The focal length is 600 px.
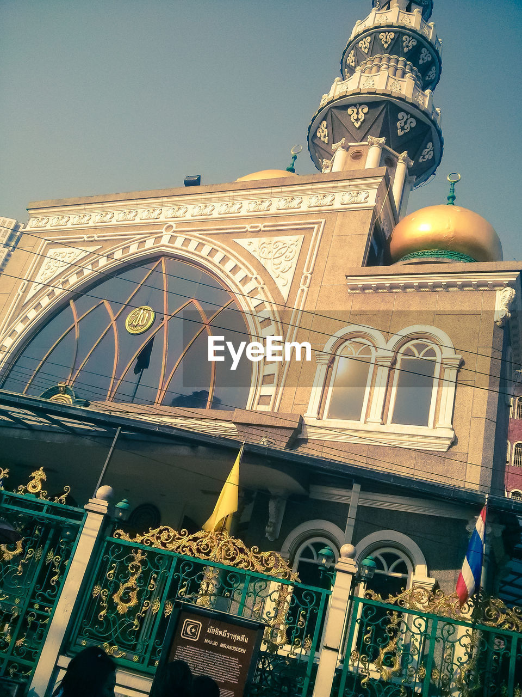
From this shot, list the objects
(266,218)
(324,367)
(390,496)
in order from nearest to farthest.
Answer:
1. (390,496)
2. (324,367)
3. (266,218)

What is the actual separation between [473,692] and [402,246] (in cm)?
1000

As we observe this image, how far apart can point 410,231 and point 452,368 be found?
4311 mm

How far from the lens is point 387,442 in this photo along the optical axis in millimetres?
10523

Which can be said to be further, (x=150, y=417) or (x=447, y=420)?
(x=150, y=417)

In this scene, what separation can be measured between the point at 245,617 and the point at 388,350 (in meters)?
7.00

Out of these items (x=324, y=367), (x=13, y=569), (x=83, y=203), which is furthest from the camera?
(x=83, y=203)

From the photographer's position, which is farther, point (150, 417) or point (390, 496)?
point (150, 417)

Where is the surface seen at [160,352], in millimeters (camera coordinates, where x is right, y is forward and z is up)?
(-2244, 13422, -91)

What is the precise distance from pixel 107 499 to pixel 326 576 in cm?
448

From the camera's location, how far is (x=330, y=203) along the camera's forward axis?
13.7 m

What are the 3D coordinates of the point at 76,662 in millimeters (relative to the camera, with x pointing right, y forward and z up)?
(-1126, 3670, -1921)

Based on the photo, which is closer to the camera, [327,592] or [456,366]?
[327,592]

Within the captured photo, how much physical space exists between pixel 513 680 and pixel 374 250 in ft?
33.9

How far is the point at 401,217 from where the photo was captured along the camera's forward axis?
1922 cm

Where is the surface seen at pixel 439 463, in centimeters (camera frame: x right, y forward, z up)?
(298, 1003, -191)

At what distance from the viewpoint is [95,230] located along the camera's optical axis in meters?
16.3

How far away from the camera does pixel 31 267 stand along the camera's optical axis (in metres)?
16.4

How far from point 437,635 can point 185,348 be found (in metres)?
7.46

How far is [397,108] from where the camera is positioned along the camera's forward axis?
1895cm

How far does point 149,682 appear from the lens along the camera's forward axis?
570 cm

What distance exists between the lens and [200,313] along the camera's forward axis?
1352 centimetres

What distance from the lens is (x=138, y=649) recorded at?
5922 millimetres
